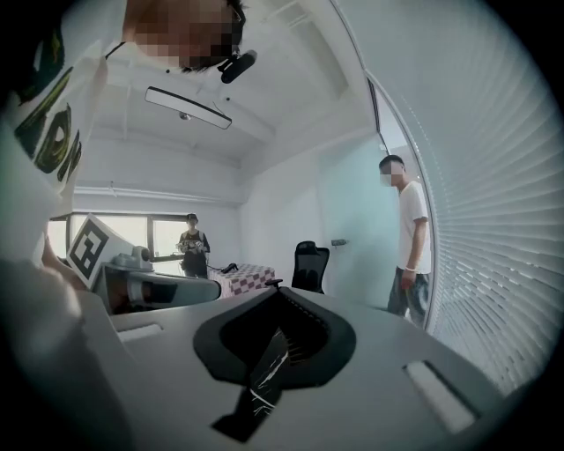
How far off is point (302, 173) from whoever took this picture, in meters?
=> 2.107 meters.
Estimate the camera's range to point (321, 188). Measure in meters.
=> 1.897 meters.
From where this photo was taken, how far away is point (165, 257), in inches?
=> 86.9 inches.
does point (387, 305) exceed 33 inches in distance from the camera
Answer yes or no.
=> Yes.
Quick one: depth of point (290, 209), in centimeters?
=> 225.6 centimeters.
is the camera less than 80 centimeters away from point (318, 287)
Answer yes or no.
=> No.
